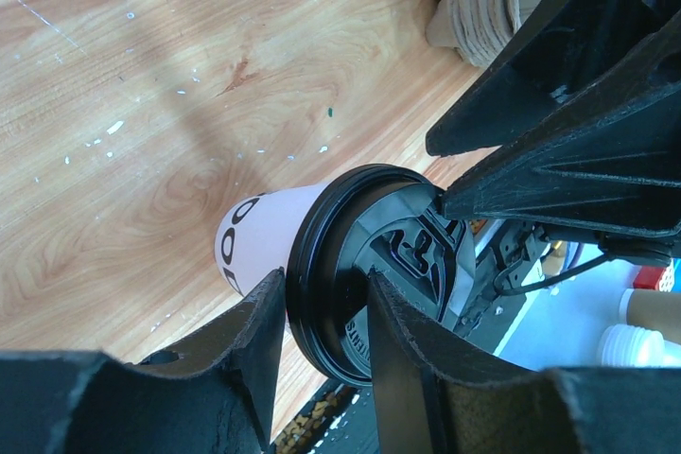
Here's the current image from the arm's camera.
How much does the wrist need to advance for the fingertips to be even with the white cup seen at (262, 221) in m? Just the number.
=> 0.042
For alignment with the white cup seen at (262, 221), what lateral step should the arm take in m? Just the number. Count right as positive.
=> -0.030
